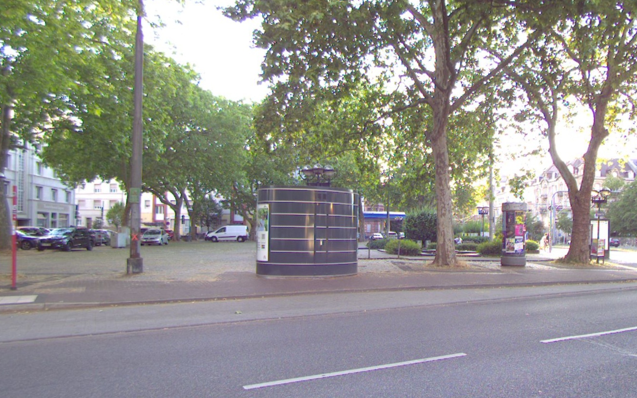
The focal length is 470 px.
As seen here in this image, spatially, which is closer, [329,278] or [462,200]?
[329,278]

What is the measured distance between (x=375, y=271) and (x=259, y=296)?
528 centimetres

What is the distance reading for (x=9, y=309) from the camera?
33.0ft

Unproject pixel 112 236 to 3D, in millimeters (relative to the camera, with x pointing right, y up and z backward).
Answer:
(-15151, -2765, -37384)

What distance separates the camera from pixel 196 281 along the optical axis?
13.2 meters

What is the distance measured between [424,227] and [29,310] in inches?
1259

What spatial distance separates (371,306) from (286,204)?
547cm

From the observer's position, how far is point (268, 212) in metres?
14.7

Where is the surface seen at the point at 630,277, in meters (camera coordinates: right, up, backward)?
(11.05, -2.64, -15.45)

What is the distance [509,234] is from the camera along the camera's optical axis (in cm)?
2034

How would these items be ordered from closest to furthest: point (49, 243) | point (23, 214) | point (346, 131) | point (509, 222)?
point (509, 222)
point (346, 131)
point (49, 243)
point (23, 214)

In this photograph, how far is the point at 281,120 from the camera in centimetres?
2199

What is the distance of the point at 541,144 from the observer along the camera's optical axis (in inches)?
1129

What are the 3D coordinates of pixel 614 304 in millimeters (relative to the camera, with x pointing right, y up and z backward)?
(6528, -2216, -9642)

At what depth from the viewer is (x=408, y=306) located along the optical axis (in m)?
9.96

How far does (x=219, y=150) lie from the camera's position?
44918 mm

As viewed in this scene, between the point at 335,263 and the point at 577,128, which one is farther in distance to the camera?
the point at 577,128

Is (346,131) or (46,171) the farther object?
(46,171)

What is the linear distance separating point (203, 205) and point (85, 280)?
2800 inches

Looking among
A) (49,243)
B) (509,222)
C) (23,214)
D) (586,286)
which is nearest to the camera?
(586,286)

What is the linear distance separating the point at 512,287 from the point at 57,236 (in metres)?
27.8

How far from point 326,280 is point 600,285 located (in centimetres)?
844

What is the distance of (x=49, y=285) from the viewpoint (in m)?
12.4
